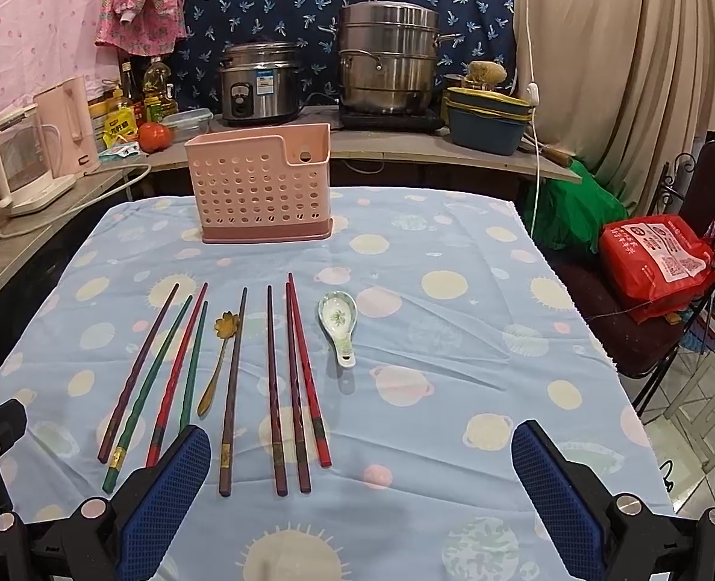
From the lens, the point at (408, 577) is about 17.3 cm away.
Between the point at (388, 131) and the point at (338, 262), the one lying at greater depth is the point at (388, 131).
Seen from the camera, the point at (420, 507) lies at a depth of 21.2 cm.
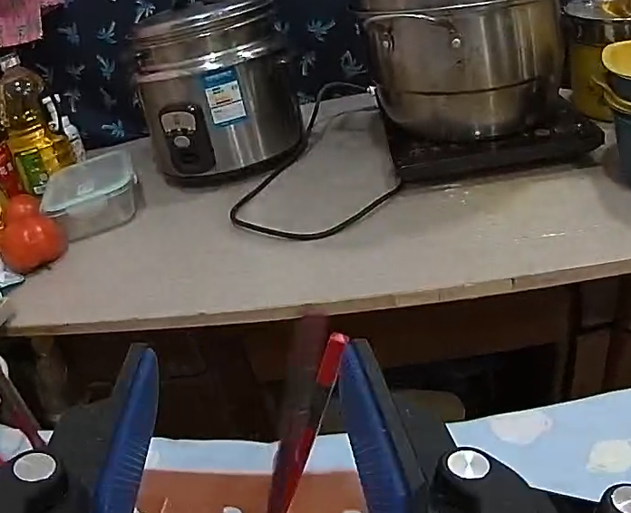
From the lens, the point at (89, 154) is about 114.8 cm away.
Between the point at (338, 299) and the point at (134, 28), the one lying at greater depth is the point at (134, 28).
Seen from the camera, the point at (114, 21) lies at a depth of 99.2 cm.
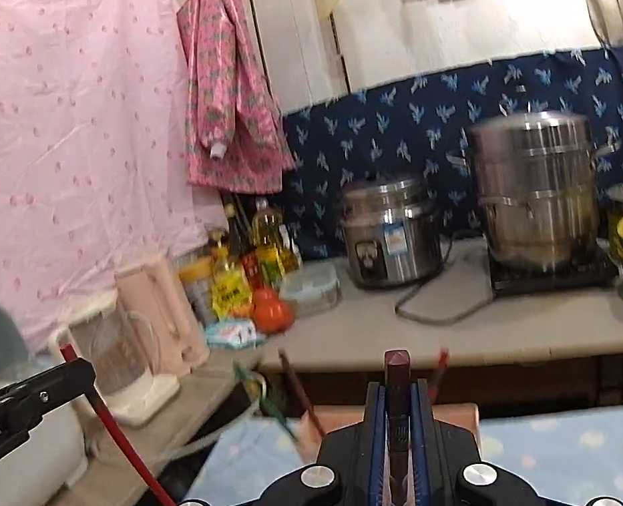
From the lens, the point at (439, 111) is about 108.8 cm away.
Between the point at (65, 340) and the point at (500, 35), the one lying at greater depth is the point at (500, 35).
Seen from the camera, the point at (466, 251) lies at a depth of 115.2 cm.
